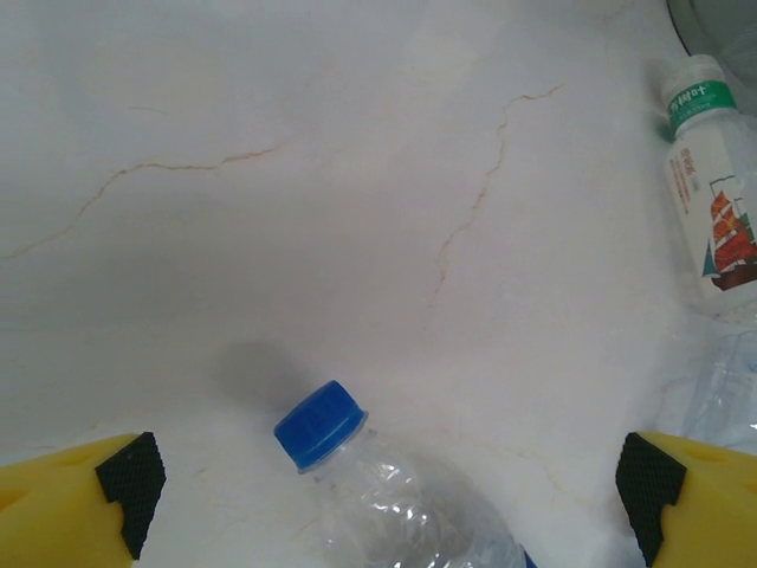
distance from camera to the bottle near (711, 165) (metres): 0.31
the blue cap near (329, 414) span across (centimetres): 2
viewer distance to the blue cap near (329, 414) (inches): 6
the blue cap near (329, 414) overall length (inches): 1
